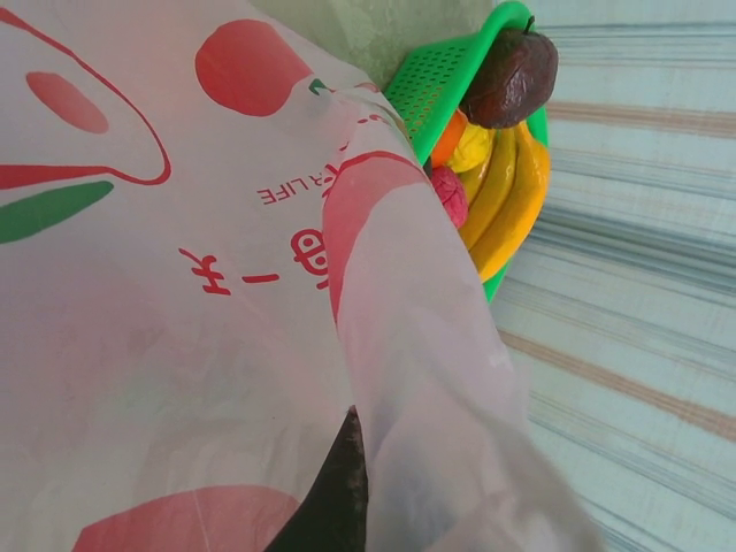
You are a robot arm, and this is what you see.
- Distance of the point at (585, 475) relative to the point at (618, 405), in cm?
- Roughly 12.6 cm in a straight line.
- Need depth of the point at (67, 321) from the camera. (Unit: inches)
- I'd say 8.1 in.
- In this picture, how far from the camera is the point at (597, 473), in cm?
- Estimated at 70.6 cm.
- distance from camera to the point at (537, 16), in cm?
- 55.0 cm.
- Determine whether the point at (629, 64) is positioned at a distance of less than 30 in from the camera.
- yes
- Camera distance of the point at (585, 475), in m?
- Approximately 0.710 m.
